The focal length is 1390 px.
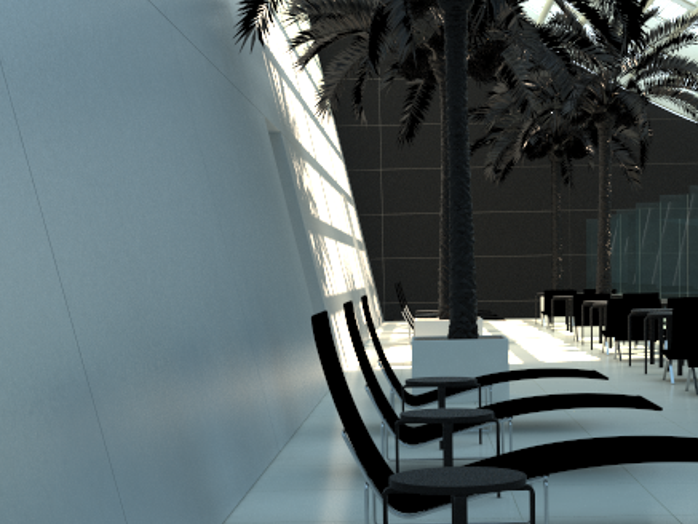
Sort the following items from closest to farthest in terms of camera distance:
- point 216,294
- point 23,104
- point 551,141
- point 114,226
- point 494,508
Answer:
1. point 23,104
2. point 114,226
3. point 494,508
4. point 216,294
5. point 551,141

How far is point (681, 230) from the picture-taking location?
25.3 meters

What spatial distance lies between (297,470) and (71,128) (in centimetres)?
381

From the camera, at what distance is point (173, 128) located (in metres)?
9.45

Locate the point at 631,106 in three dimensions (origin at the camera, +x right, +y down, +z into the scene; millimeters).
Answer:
(5480, -2979, 27345)

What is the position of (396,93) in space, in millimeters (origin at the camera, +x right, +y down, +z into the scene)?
(1349, -4593, 39492)

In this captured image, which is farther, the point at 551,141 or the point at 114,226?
the point at 551,141

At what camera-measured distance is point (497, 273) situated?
39308mm

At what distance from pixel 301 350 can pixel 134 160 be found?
652 centimetres

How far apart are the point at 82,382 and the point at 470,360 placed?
9103 mm

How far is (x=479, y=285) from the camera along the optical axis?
39322mm

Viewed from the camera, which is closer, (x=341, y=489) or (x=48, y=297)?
(x=48, y=297)

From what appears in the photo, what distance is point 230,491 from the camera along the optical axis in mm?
7979

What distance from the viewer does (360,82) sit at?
21.8 m

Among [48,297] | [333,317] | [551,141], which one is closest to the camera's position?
[48,297]

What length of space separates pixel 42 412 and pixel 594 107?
24.0 meters

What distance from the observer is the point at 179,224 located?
868 centimetres

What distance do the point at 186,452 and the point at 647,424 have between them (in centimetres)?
591

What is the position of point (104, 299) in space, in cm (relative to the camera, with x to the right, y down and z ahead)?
(-106, 17, 615)

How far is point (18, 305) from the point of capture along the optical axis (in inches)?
191

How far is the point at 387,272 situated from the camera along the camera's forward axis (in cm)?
3945

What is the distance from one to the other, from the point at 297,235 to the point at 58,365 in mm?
13603

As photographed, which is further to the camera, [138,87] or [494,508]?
[138,87]
